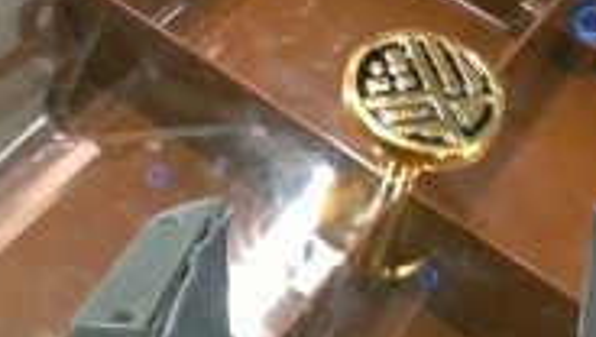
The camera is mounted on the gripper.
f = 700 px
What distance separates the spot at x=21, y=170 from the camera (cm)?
23.1 cm.
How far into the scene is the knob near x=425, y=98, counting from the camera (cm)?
13.5 cm.
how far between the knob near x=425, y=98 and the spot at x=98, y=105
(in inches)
5.6 in.
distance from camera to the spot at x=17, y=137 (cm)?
23.4 cm.
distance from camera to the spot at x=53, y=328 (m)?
0.202 m.
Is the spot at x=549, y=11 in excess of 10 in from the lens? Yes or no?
No.
